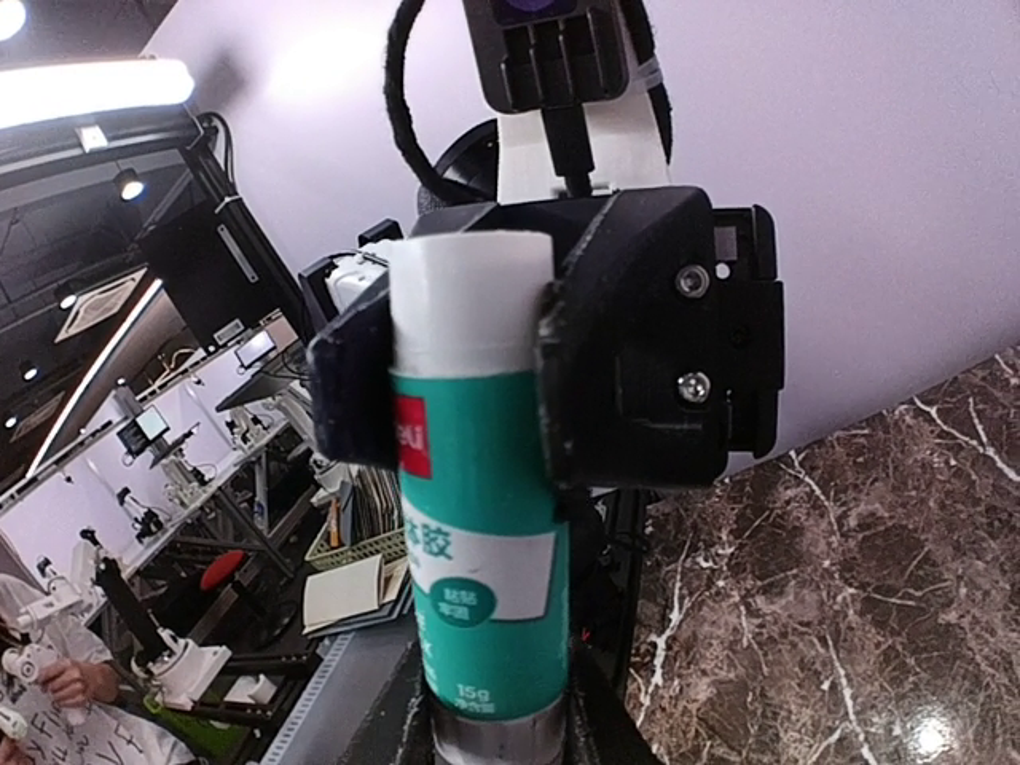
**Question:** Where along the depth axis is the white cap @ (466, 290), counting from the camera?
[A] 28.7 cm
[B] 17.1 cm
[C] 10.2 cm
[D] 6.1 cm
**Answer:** [D]

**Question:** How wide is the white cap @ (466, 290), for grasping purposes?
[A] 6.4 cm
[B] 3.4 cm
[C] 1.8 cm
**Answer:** [C]

